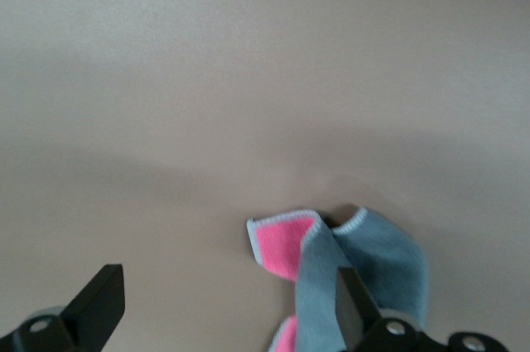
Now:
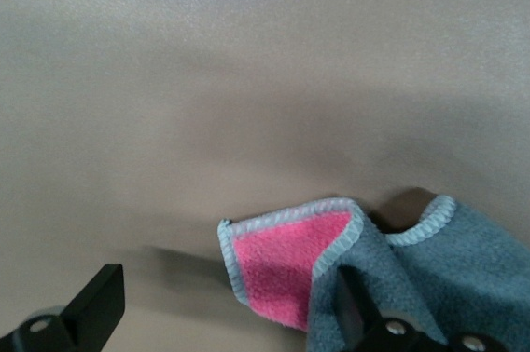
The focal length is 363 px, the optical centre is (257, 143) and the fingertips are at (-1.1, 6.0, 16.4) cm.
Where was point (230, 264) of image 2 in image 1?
[253, 243]
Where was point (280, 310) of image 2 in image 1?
[279, 268]
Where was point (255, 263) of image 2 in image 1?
[266, 242]
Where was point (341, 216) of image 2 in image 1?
[310, 219]
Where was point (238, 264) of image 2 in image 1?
[258, 243]
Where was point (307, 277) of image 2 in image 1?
[293, 250]
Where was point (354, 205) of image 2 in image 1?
[316, 213]
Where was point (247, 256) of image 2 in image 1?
[262, 239]
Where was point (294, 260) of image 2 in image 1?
[287, 242]
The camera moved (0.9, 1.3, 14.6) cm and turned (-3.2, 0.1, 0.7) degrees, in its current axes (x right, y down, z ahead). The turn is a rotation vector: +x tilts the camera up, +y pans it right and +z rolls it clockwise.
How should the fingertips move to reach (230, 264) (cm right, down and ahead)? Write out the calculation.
In image 1: (253, 243)
Lens distortion: small
Corrected for the turn = (253, 243) rotated by (3.2, -0.1, -0.7) degrees = (254, 222)
Parallax in y = 222 - 264 = -42 px
Pixels from centre = 222 - 143 = 79 px
Depth = (focal length · move down - pixels from centre · move ahead) / parallax = (363 · 1.3 - 79 · 14.6) / (-42) = (471.9 - 1153.4) / (-42) = -681.5 / (-42) = 16.2 cm
Right of the camera = (x - centre x) · depth / focal length = (230 - 257) · 16.2 / 363 = -1.2 cm
Down from the camera = (y - centre y) · depth / focal length = (264 - 143) · 16.2 / 363 = 5.4 cm
Offset = (right, down, depth) - fingertips = (-1.2, 5.4, 16.2) - (-1.1, 6.0, 16.4) = (-0.1, -0.6, -0.2) cm
If I closed now, would that point be between the fingertips? yes
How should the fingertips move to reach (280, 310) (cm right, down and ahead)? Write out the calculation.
In image 1: (279, 268)
Lens distortion: small
Corrected for the turn = (279, 268) rotated by (3.2, -0.1, -0.7) degrees = (279, 245)
Parallax in y = 245 - 310 = -65 px
Pixels from centre = 245 - 143 = 102 px
Depth = (focal length · move down - pixels from centre · move ahead) / parallax = (363 · 1.3 - 102 · 14.6) / (-65) = (471.9 - 1489.2) / (-65) = -1017.3 / (-65) = 15.7 cm
Right of the camera = (x - centre x) · depth / focal length = (280 - 257) · 15.7 / 363 = 1.0 cm
Down from the camera = (y - centre y) · depth / focal length = (310 - 143) · 15.7 / 363 = 7.2 cm
Offset = (right, down, depth) - fingertips = (1.0, 7.2, 15.7) - (-1.1, 6.0, 16.4) = (2.1, 1.2, -0.7) cm
If I closed now, would that point be between the fingertips? maybe
